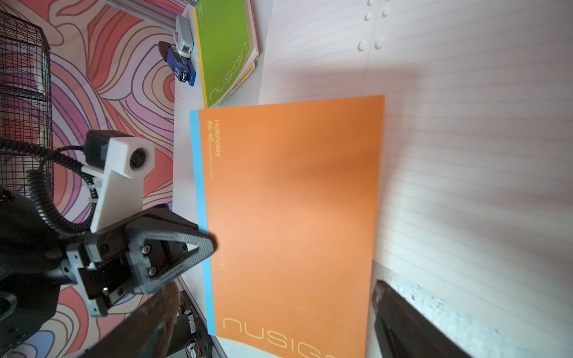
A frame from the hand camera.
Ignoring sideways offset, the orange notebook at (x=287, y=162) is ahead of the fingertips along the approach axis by 3.5 inches.
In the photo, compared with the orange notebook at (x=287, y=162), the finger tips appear lower.
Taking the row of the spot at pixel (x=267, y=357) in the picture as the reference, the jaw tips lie above it.
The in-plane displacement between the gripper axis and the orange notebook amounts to 0.2 inches to the right and 1.1 inches up.
